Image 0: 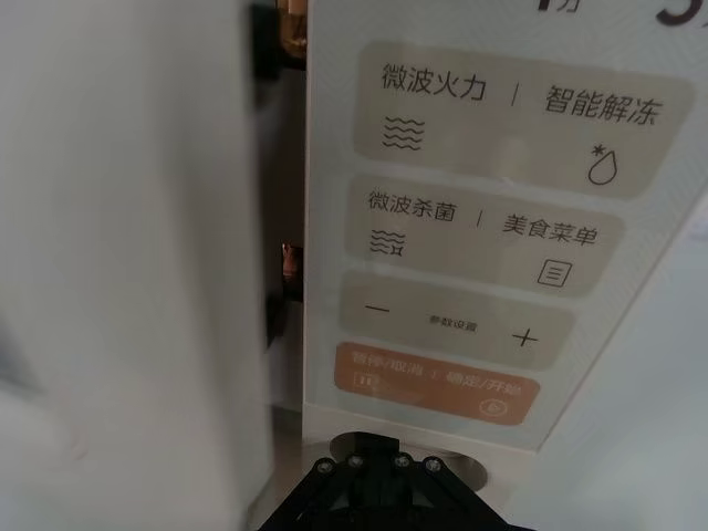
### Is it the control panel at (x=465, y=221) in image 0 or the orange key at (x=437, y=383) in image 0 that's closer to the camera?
control panel

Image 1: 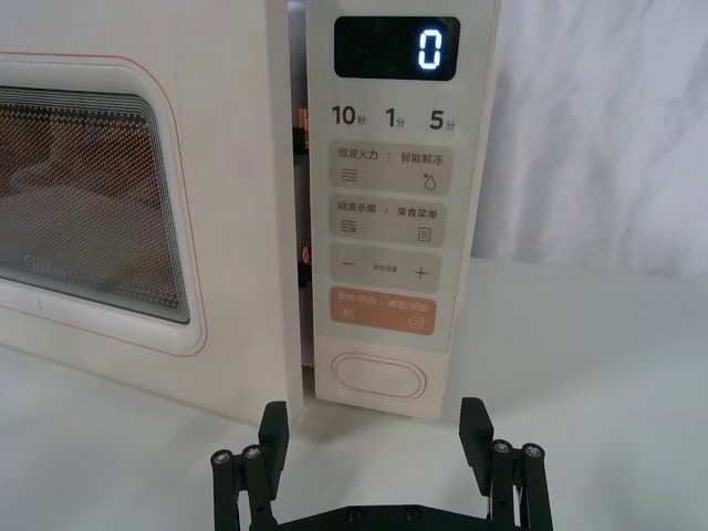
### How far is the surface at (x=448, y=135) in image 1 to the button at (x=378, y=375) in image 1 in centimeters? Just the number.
14.3

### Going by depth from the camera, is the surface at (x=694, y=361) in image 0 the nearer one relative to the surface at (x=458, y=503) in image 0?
no

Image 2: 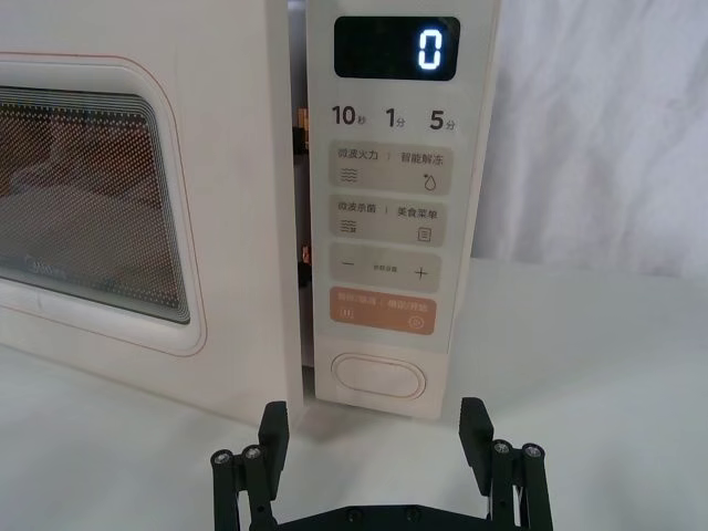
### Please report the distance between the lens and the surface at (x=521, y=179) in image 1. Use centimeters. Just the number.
55.3

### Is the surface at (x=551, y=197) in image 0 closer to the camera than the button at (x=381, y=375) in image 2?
yes

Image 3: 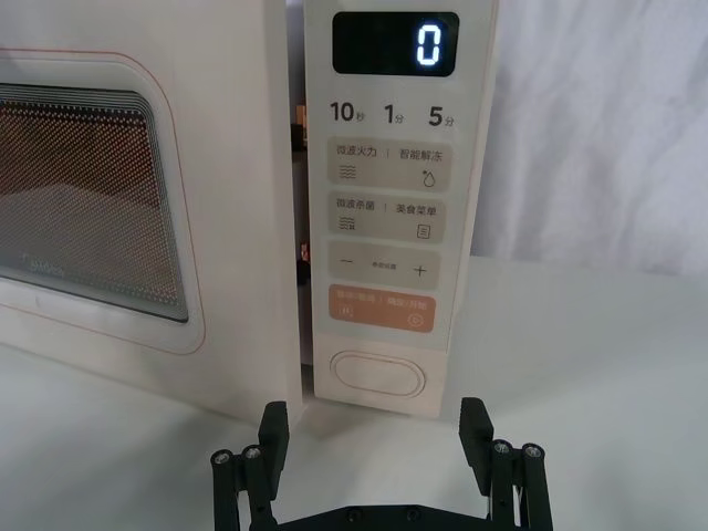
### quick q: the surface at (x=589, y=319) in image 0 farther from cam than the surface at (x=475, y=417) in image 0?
no

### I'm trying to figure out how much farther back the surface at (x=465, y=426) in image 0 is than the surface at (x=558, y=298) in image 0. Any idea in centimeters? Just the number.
3.6

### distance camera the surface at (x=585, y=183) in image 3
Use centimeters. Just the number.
53.8

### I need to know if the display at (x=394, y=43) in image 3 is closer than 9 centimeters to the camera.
no

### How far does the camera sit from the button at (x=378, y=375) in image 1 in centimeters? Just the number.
26.1

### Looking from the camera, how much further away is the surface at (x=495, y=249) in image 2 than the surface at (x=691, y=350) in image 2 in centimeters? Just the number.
23.6

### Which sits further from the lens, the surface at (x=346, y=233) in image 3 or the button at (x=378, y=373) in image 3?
button at (x=378, y=373) in image 3

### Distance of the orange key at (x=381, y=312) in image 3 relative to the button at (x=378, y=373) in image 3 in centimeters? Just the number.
4.3

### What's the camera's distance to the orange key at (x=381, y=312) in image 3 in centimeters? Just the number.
24.1

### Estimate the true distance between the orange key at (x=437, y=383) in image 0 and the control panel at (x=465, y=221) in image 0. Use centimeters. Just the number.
5.5

